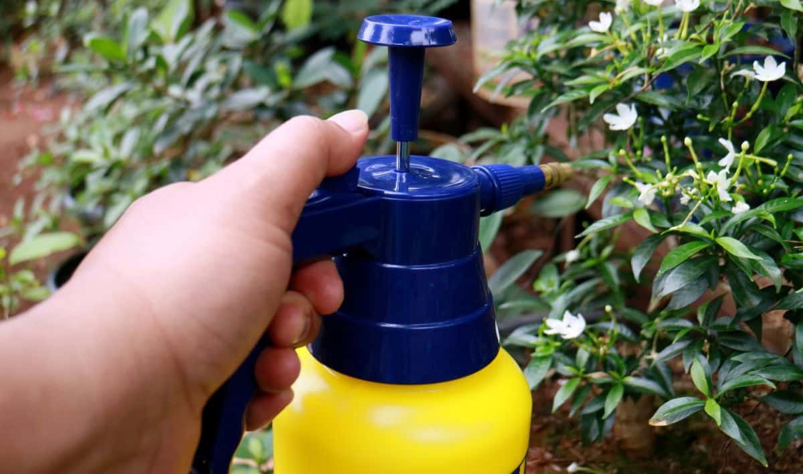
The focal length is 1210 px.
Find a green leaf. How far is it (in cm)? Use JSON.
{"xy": [43, 246], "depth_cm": 101.8}
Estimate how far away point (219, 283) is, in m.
0.41
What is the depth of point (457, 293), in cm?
47.9
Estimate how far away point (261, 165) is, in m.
0.43
